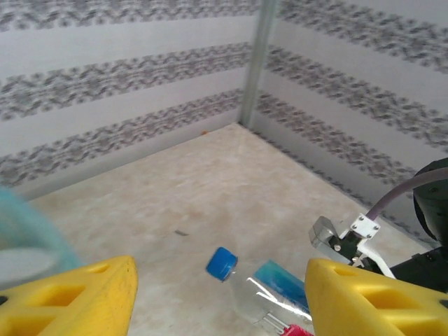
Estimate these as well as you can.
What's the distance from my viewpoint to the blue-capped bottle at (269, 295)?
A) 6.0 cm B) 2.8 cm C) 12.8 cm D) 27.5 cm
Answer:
D
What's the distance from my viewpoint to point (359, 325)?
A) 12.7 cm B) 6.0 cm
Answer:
B
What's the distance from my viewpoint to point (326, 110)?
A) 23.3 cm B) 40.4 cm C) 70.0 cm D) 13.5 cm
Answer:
C
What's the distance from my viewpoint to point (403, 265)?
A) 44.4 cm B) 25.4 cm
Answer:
B
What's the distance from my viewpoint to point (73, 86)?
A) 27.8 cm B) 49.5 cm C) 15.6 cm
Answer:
B
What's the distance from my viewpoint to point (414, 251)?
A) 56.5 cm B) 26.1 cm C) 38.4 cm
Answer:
A
